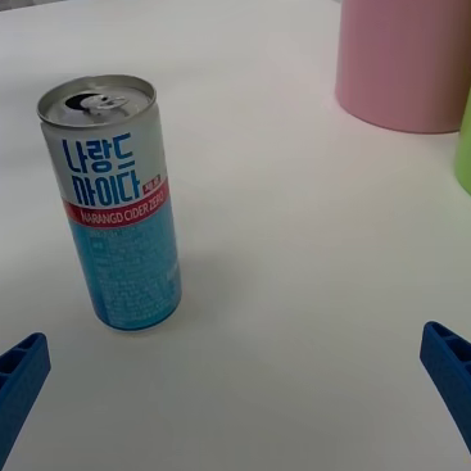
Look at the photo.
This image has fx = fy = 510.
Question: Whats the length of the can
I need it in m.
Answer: 0.134

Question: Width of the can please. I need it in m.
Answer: 0.048

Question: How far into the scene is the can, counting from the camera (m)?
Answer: 0.208

